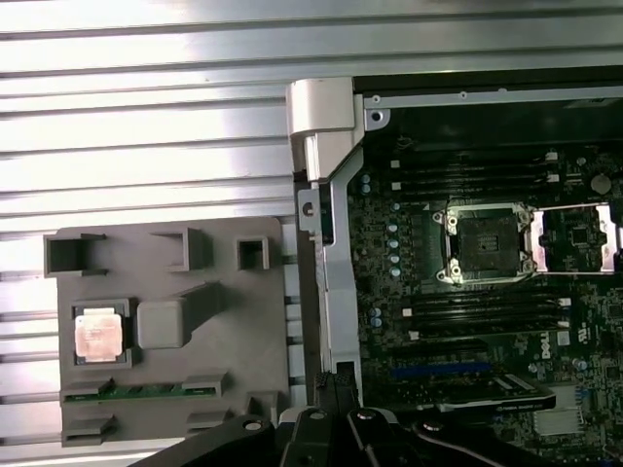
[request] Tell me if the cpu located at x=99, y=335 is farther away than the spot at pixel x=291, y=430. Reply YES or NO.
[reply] YES
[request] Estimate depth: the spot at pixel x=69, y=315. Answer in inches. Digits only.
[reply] 14.5
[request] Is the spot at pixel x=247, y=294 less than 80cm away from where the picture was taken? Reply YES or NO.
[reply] YES
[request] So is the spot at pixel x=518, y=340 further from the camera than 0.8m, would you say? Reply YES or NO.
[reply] NO
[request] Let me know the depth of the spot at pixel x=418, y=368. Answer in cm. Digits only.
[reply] 35.9
